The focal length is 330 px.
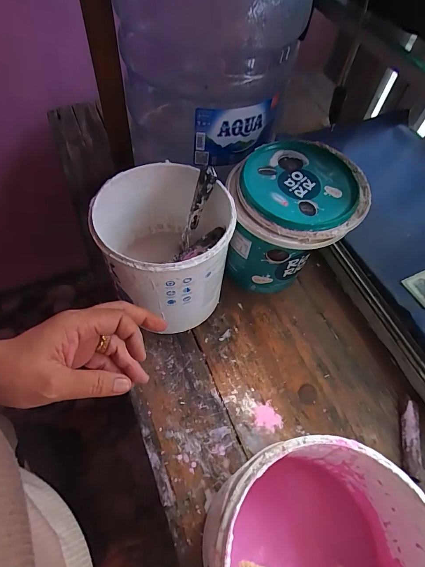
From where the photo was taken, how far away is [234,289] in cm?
56.2

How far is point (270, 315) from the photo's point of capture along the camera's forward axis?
0.548 m

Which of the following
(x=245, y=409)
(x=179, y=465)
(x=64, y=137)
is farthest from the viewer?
(x=64, y=137)

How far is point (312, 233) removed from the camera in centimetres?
41.0

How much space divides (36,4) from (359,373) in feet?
2.157

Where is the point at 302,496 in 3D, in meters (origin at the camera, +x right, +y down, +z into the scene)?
(0.099, 0.233, 0.364)

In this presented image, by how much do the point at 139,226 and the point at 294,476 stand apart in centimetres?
40.2

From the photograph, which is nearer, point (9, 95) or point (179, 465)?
point (179, 465)

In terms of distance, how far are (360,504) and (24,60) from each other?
2.792 ft

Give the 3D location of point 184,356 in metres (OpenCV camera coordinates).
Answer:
(-0.042, 0.110, 0.496)

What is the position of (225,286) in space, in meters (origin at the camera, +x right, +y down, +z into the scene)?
(0.022, 0.006, 0.556)

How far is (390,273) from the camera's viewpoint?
0.552 m

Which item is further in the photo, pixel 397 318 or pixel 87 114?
pixel 87 114

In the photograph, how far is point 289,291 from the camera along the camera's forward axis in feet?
1.894

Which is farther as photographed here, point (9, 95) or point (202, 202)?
point (9, 95)

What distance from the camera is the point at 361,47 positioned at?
663 millimetres

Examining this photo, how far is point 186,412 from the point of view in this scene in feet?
1.489

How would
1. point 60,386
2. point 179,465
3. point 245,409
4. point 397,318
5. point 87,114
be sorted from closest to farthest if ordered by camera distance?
1. point 60,386
2. point 179,465
3. point 245,409
4. point 397,318
5. point 87,114

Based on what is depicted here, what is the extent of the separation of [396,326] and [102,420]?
889 millimetres

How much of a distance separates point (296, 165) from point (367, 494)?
39.9 centimetres

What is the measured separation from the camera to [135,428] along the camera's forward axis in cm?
103.3

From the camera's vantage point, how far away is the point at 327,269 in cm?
60.2

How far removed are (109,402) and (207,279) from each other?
797 millimetres
